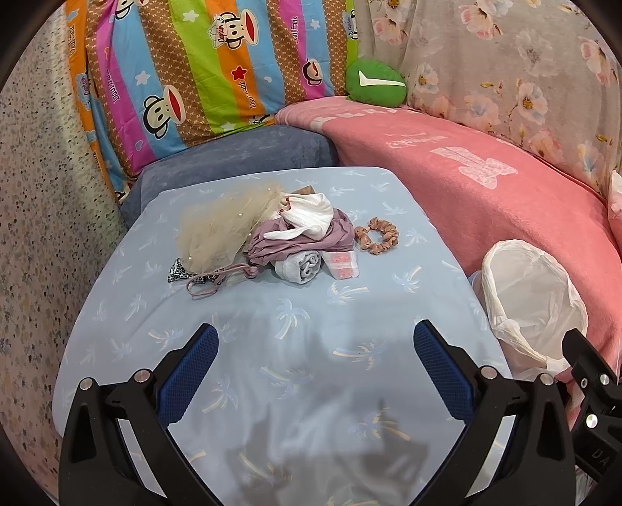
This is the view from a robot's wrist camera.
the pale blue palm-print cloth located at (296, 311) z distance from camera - 283 mm
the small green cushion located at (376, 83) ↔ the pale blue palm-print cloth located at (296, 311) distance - 1301 mm
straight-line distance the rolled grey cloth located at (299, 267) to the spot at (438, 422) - 240 mm
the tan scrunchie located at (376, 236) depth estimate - 382 mm
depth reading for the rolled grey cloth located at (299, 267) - 291 mm
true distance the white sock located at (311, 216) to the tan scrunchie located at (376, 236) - 123 mm
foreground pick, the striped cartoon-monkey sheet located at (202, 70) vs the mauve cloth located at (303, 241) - The mauve cloth
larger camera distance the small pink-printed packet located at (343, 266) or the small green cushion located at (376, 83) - The small green cushion
